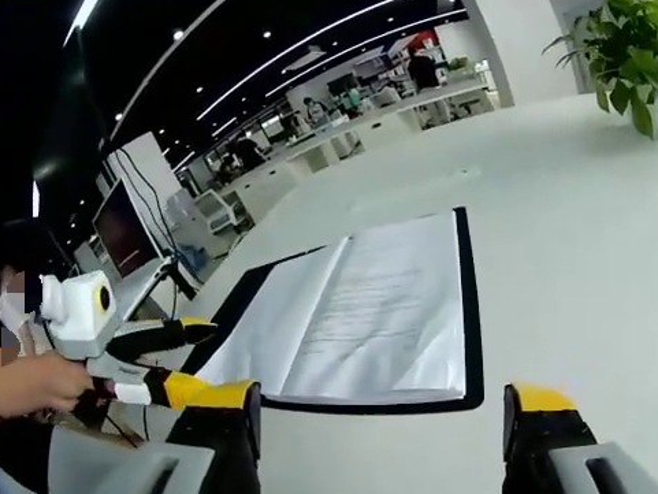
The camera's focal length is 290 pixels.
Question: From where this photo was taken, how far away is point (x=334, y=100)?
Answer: Somewhere near 548.8cm.

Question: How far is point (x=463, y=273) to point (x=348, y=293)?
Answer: Roughly 14.4cm in a straight line.

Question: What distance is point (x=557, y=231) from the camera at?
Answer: The camera is 26.0cm from point (x=557, y=231).

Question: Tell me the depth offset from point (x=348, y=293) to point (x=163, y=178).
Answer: I'd say 369.2cm.

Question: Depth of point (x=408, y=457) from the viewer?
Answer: It's roughly 16.4cm from the lens.

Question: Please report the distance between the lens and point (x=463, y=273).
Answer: The depth is 29.3cm.

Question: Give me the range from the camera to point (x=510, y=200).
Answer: Roughly 36.1cm.

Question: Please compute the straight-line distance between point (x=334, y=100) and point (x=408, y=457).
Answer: Approximately 621.4cm.

